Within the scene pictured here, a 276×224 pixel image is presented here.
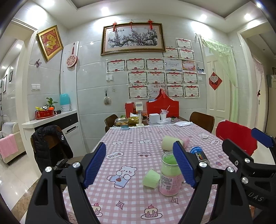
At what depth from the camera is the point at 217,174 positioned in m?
0.060

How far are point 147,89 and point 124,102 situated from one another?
0.371m

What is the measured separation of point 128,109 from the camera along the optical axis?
52.56 inches

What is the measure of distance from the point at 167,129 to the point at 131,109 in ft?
1.932

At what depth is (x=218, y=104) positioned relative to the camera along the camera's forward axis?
6.412 ft

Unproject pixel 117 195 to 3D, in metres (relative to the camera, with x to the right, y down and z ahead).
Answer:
(-0.065, 0.252, 0.262)

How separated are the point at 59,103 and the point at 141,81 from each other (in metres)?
1.321

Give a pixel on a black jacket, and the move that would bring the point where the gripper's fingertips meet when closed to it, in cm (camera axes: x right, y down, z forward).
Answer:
(50, 144), offset (-85.0, 24.9, 60.3)

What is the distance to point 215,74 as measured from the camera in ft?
6.116

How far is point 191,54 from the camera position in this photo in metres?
1.356

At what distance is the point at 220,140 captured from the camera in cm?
53.3

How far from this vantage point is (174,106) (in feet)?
4.239

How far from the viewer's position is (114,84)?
1.444m

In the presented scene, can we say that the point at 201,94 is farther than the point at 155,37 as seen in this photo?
Yes

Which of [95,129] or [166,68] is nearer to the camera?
[166,68]

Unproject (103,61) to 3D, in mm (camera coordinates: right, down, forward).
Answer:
(-525, -800, 1379)

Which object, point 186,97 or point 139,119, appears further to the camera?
point 186,97

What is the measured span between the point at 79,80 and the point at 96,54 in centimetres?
49.3
